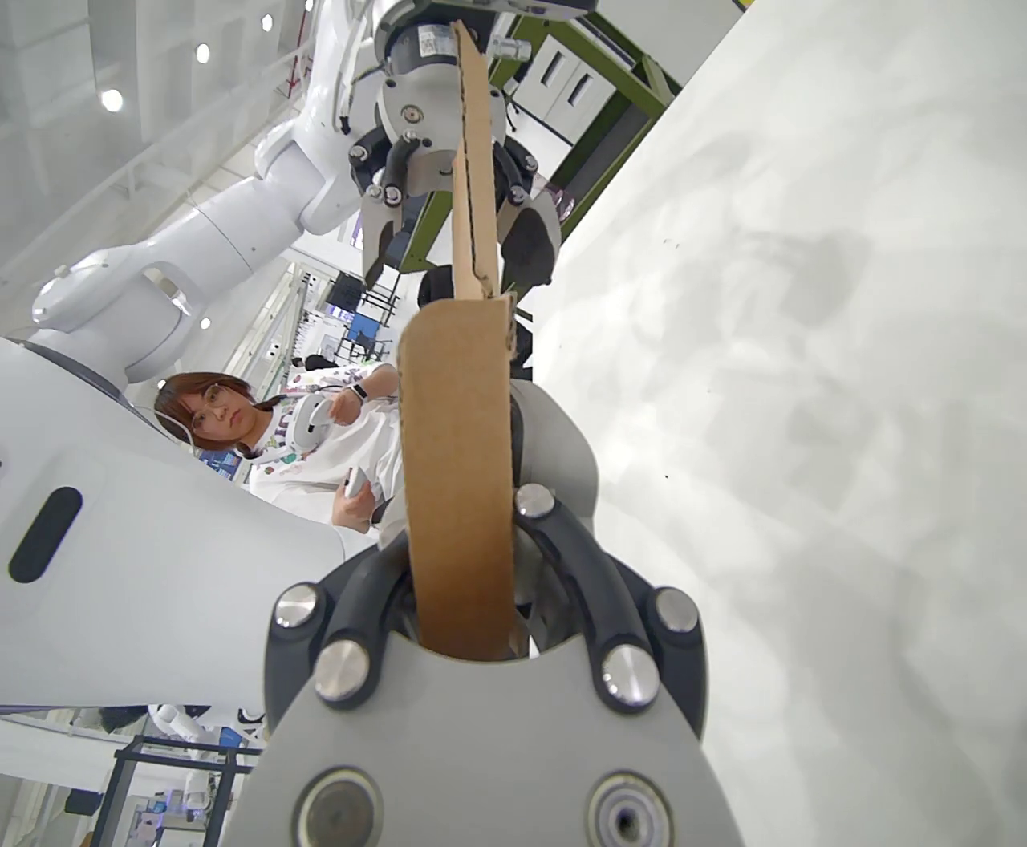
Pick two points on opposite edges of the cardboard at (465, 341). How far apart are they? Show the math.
Actual size ≈ 2.1 cm
Opposite edges: (399, 342), (507, 341)
Apparent size = √((507 − 399)² + (342 − 341)²) = 108 px
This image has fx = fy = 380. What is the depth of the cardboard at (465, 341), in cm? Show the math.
Depth = focal length × actual size ÷ apparent size = 380 × 2.1 ÷ 108 = 7.4 cm
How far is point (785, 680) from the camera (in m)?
0.18
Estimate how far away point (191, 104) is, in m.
4.11
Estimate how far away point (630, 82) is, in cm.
61.6
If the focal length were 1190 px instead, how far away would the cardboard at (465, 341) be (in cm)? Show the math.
Depth = focal length × actual size ÷ apparent size = 1190 × 2.1 ÷ 108 = 23.1 cm
